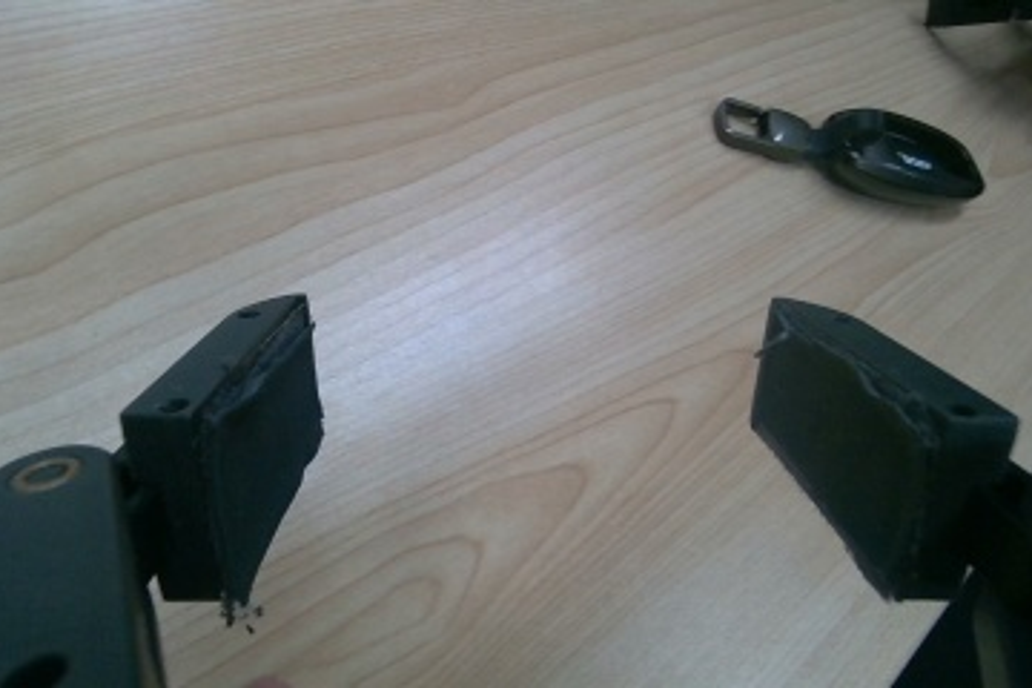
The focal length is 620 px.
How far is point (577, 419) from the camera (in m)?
0.18
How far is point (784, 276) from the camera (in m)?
0.23
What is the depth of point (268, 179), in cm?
17.6
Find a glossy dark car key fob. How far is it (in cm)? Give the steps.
Pixel: (881, 150)
Endpoints: (840, 185), (858, 110)
Size in the image = √((858 − 840)² + (185 − 110)²) = 77 px
True size ≈ 3.1 cm
Distance from the camera = focal length × true size ÷ size in the image = 620 × 3.1 ÷ 77 = 25.0 cm
